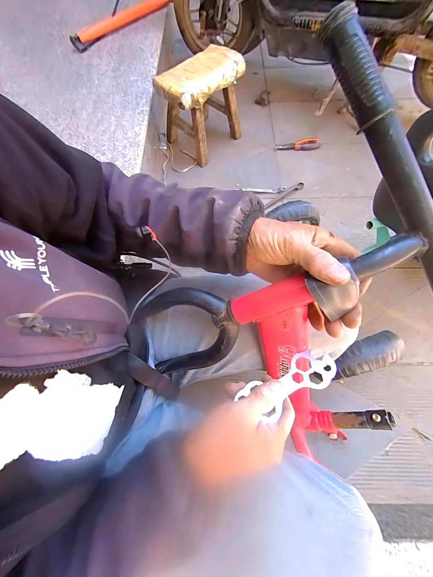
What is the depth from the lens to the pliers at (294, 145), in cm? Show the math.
Edges: (273, 147), (320, 143)
Actual size across the view: about 19.4 cm
Size in pixels = sqrt((320 - 273)^2 + (147 - 143)^2) = 47 px
Focal length: about 230 px
Distance from the camera = focal length * actual size / size in pixels = 230 * 19.4 / 47 = 94.9 cm
